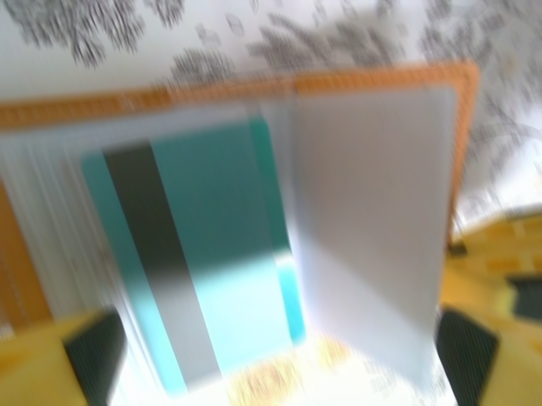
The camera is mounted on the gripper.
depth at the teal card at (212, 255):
10 cm
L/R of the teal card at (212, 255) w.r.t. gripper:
left
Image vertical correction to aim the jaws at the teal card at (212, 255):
up
